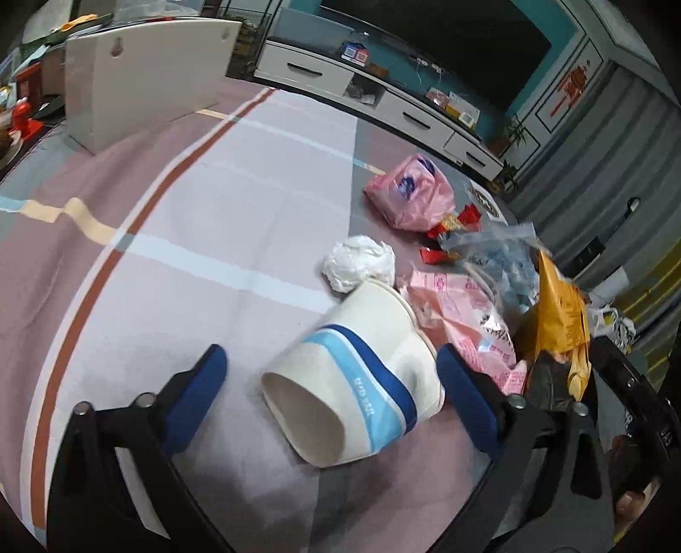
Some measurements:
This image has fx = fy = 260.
1. Locate a white paper cup and estimate the distance from the camera (cm). If it isn't there, say "null".
[361, 373], 10.6 centimeters
2. Estimate the distance from the camera to the pink bag seen at [407, 195]. If it isn't there, say "null".
About 21.6 centimeters.
3. How far is the pink wrapper seen at [463, 315] from where the picture was taken? If it isn't there, say "null".
About 14.8 centimeters.
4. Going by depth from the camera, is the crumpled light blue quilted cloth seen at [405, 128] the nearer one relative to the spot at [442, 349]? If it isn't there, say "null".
null
5. At which pixel can you see a white tissue ball, and how far away, in cm? If it isn't there, say "null".
[357, 261], 16.3 centimeters
